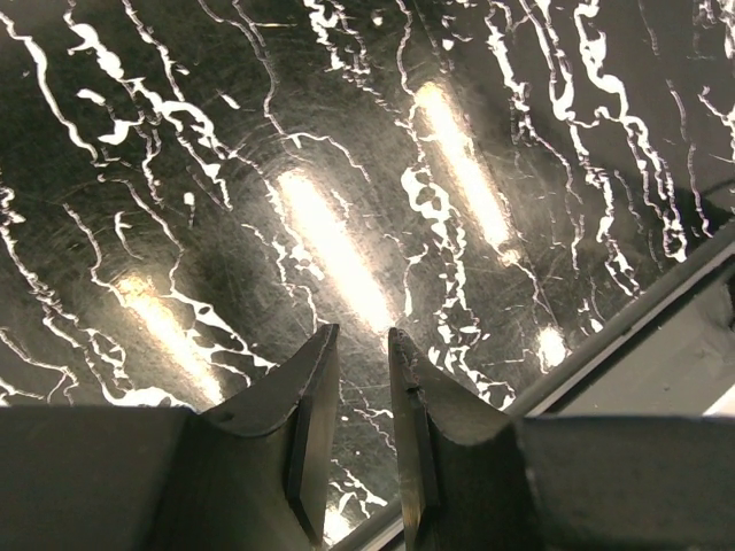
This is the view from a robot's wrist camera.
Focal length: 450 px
Range to the spot at pixel (495, 406)? about 35.4cm
quick q: the spot at pixel (335, 121) under 61cm from the cam? Yes or no? yes
What's the range from the camera to the spot at pixel (211, 136)? about 25.1cm
Along the viewing direction, how far away is the spot at pixel (652, 140)? about 35.8cm
